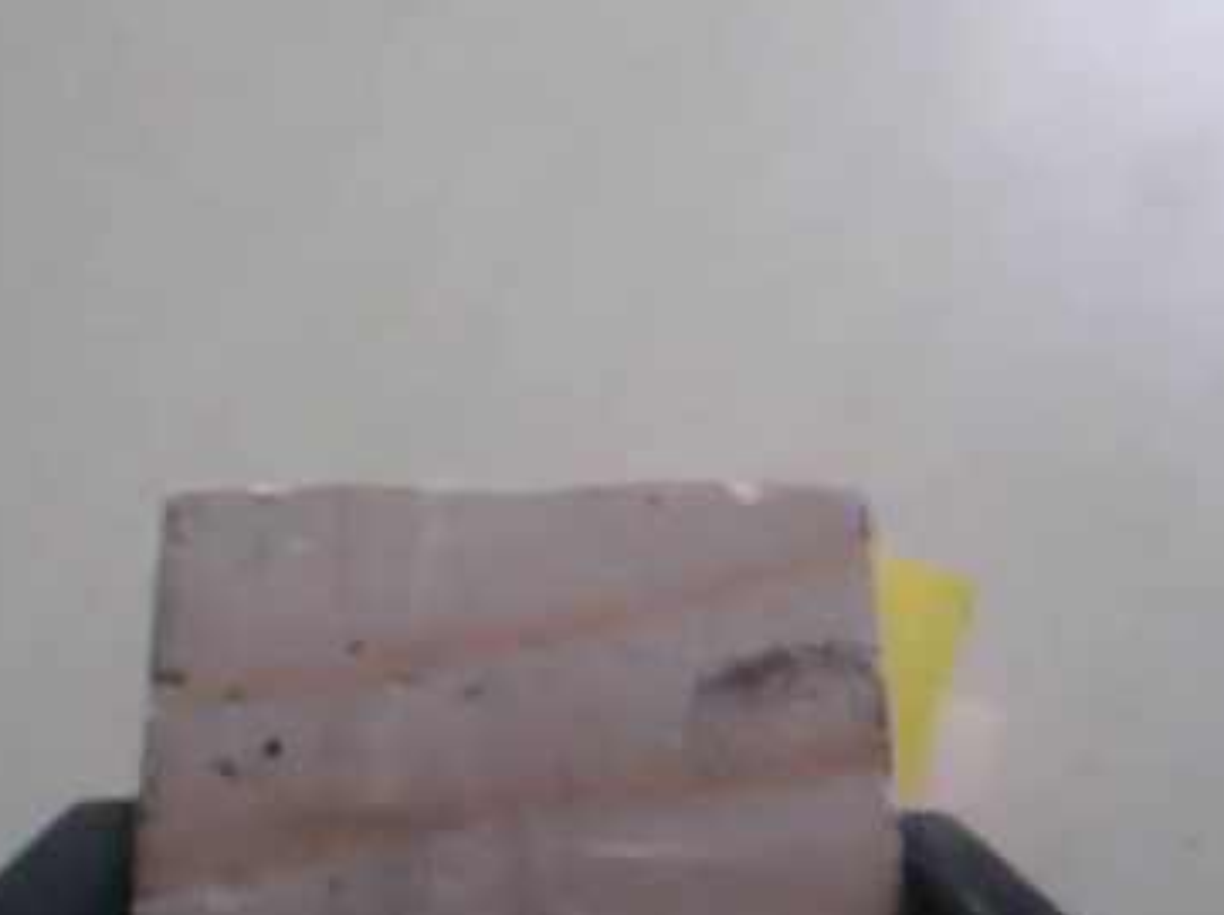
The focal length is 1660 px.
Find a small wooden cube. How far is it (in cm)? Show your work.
Position in the image: (513, 862)
Endpoints: (141, 872), (897, 866)
Span in the image = √((897 - 141)² + (872 - 866)²) = 756 px
True span ≈ 4.7 cm
Distance = focal length · true span / span in the image = 1660 · 4.7 / 756 = 10.3 cm
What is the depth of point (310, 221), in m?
0.497
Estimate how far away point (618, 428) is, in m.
0.450
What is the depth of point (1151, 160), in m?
0.485
